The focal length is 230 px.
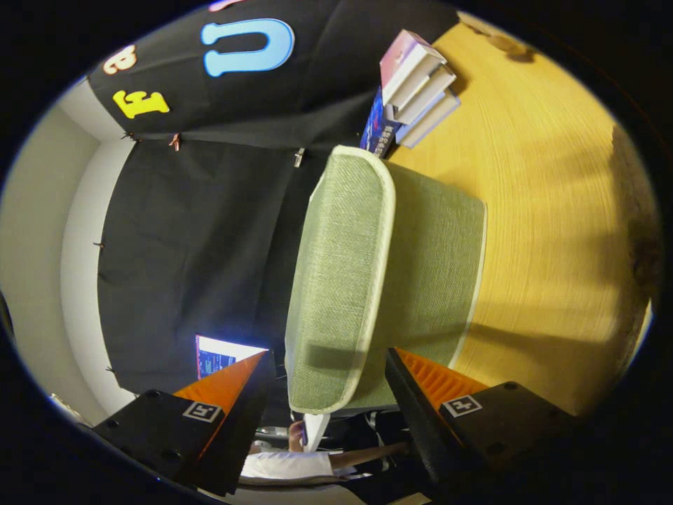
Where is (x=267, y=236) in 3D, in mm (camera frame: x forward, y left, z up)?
(972, 301, 84)

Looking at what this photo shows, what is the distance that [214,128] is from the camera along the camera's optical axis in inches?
34.64

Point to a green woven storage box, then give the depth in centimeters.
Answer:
(430, 266), 19.0 centimeters

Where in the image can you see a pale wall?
[38, 246]

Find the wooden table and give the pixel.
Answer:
[549, 210]

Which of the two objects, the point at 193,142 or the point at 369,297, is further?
the point at 193,142

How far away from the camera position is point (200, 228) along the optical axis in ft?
3.009

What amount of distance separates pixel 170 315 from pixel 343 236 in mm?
1110

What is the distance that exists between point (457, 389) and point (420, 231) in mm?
143

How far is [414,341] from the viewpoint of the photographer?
189mm

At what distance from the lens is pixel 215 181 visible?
951 millimetres

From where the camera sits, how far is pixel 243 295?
0.927 m

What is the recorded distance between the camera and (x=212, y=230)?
927mm

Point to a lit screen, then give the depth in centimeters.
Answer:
(216, 354), 81.0 centimeters

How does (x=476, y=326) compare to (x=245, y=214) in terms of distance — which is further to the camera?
(x=245, y=214)

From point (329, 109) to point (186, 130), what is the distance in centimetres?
76.6

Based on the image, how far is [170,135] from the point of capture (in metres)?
0.878

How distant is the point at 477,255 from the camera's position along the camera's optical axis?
0.679 feet

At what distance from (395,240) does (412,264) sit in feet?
0.094

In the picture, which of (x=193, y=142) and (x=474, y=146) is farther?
(x=193, y=142)

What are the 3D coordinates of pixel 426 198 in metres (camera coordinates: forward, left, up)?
(0.188, -0.080, 0.055)
